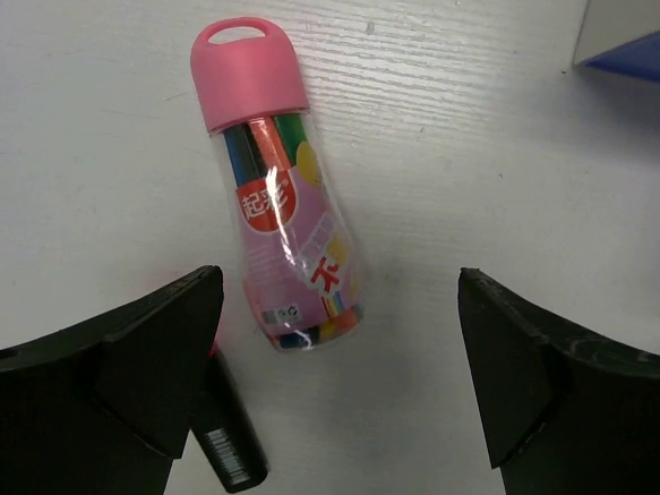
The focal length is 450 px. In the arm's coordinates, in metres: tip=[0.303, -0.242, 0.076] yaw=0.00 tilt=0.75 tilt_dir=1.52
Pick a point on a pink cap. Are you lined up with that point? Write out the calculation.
Pink cap: pixel (247, 78)
Going straight down, the gripper lands at: (337, 260)
Error right in the image ≈ -0.034 m
Error up in the image ≈ 0.069 m
Image right, in the arm's axes = (cos(yaw), sin(yaw)) = (cos(0.00), sin(0.00)) = (1.000, 0.000)
Image up, in the arm's axes = (-sin(yaw), cos(yaw)) = (0.000, 1.000)
Move = error right * image right + error up * image up = -0.034 * (1.000, 0.000) + 0.069 * (0.000, 1.000) = (-0.034, 0.069) m
New position = tip + move = (0.303, -0.242) + (-0.034, 0.069) = (0.269, -0.173) m
Length of the move = sqrt((-0.034)^2 + 0.069^2) = 0.077 m
Lined up (within 0.02 m)? 0.077 >= 0.02, so no
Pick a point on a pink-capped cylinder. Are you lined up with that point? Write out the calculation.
Pink-capped cylinder: pixel (300, 282)
Going straight down, the gripper lands at: (337, 260)
Error right in the image ≈ -0.015 m
Error up in the image ≈ -0.007 m
Image right, in the arm's axes = (cos(yaw), sin(yaw)) = (cos(0.00), sin(0.00)) = (1.000, 0.000)
Image up, in the arm's axes = (-sin(yaw), cos(yaw)) = (0.000, 1.000)
Move = error right * image right + error up * image up = -0.015 * (1.000, 0.000) + (-0.007) * (0.000, 1.000) = (-0.015, -0.007) m
New position = tip + move = (0.303, -0.242) + (-0.015, -0.007) = (0.288, -0.249) m
Length of the move = sqrt((-0.015)^2 + (-0.007)^2) = 0.017 m
Lined up (within 0.02 m)? 0.017 < 0.02, so yes
